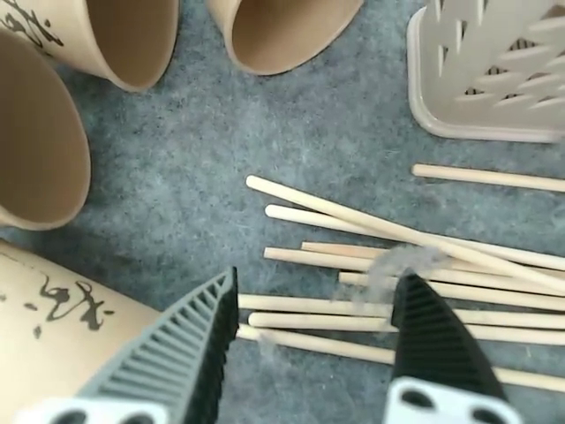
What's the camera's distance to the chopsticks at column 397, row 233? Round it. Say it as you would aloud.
six inches
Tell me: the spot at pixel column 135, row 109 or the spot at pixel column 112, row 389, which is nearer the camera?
the spot at pixel column 112, row 389
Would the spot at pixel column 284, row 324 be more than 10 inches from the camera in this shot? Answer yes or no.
no
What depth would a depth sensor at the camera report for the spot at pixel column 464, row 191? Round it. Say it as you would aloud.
seven inches
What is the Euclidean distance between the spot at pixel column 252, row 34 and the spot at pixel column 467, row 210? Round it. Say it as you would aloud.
four inches
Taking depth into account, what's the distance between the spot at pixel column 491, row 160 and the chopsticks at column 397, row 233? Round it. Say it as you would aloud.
two inches
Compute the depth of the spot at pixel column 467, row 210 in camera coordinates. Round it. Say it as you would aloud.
seven inches
